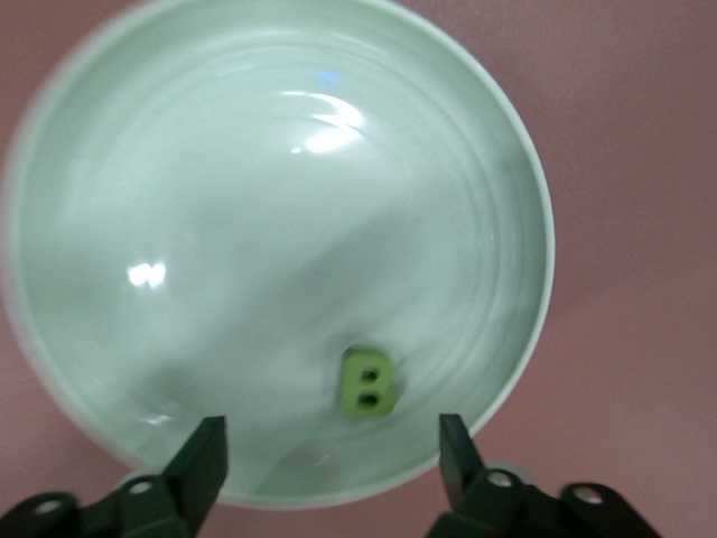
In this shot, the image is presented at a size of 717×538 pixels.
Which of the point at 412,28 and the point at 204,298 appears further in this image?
the point at 204,298

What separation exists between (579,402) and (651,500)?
80 mm

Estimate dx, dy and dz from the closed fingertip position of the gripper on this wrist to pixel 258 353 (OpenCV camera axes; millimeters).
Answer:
(-35, -23, 27)

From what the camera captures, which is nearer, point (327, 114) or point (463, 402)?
point (327, 114)

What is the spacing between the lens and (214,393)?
192mm

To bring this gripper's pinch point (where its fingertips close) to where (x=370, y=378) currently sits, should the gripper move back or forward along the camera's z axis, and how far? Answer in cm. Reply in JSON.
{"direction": "forward", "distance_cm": 2.9}

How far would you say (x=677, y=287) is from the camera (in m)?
0.20

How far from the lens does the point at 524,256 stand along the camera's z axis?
171 millimetres

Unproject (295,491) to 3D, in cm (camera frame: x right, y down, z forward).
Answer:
(-2.9, 9.6, 18.8)

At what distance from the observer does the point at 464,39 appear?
0.549 feet

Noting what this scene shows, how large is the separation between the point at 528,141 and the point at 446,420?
10.0cm

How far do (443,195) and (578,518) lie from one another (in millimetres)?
120

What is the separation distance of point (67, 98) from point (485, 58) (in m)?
0.15

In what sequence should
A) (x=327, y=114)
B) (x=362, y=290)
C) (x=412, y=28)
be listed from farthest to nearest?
(x=362, y=290) > (x=327, y=114) > (x=412, y=28)

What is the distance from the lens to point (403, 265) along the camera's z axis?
0.18 meters

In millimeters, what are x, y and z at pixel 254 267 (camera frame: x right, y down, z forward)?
(-44, -1, 181)

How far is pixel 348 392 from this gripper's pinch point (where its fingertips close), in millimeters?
29

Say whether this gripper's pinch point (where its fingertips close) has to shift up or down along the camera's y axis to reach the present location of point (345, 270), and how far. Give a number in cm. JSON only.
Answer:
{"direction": "up", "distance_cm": 6.0}

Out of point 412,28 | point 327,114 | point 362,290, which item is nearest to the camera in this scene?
point 412,28

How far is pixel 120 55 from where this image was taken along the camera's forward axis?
14.1cm

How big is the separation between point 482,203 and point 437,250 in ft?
0.09

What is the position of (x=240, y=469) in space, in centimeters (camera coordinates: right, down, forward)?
(-5.3, 8.7, 18.9)

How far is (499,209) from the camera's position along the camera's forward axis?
17.3cm

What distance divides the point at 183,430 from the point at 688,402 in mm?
246

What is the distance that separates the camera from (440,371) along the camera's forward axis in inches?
7.68

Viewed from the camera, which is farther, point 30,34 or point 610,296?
point 610,296

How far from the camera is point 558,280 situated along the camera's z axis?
0.20 meters
